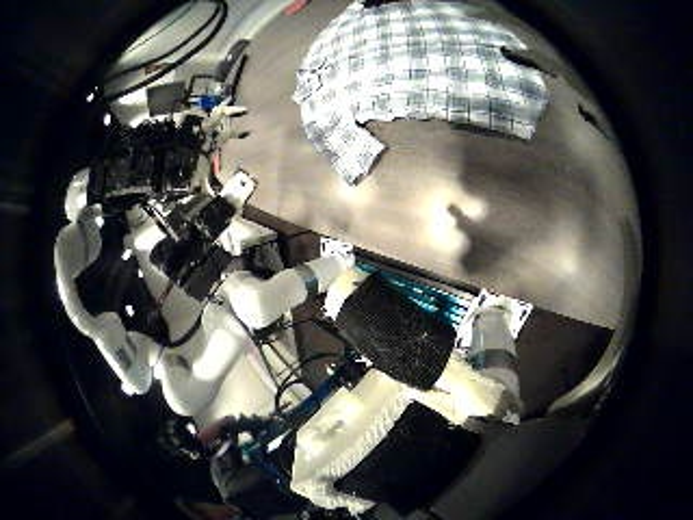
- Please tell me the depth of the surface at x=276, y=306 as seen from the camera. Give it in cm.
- Approximately 32.7 cm.
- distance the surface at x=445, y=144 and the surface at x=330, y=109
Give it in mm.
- Approximately 242 mm.
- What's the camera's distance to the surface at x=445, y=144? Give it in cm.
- Approximately 18.8 cm.
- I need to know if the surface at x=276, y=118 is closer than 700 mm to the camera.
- Yes.
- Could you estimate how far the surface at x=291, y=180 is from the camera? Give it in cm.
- Approximately 43.9 cm.
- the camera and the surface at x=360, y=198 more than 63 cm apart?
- No.
